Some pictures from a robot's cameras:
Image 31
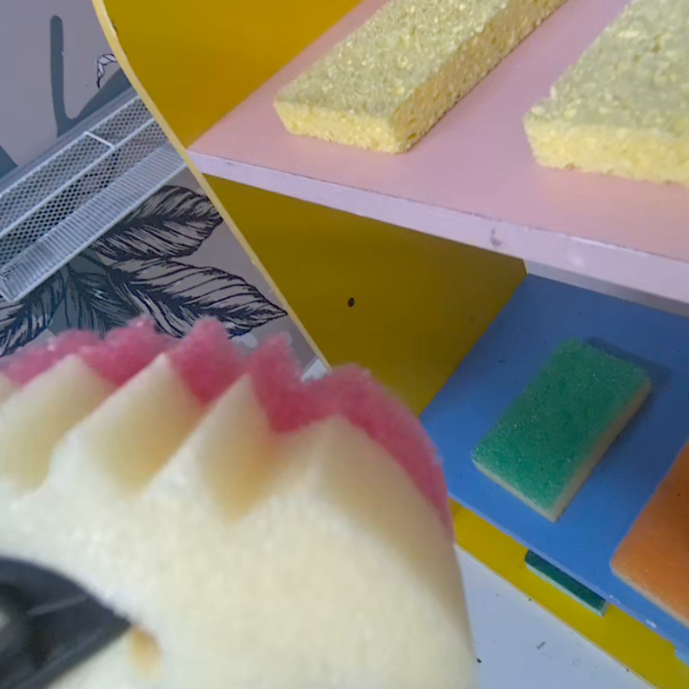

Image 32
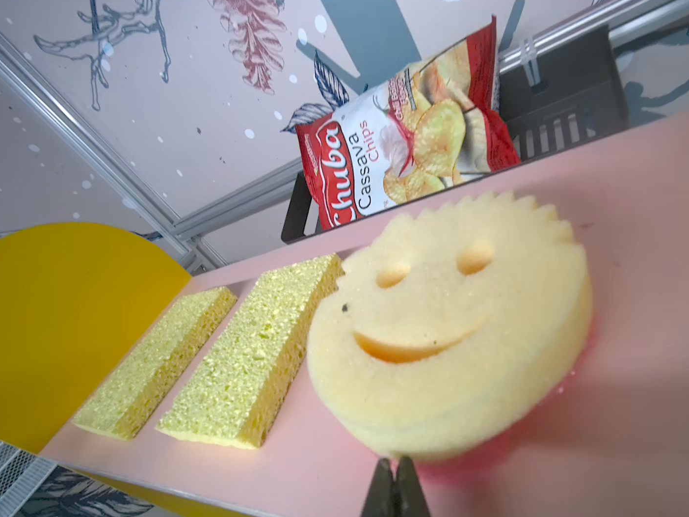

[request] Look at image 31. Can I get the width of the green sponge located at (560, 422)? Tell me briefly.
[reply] About 2.7 inches.
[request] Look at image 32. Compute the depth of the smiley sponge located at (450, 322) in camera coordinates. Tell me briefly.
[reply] Approximately 3.8 inches.
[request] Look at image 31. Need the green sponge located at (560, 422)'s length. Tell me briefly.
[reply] Approximately 4.7 inches.
